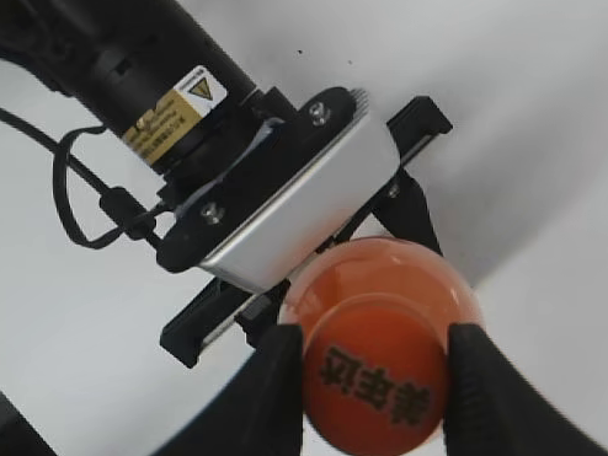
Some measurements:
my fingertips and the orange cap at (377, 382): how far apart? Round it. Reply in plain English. roughly 1 centimetre
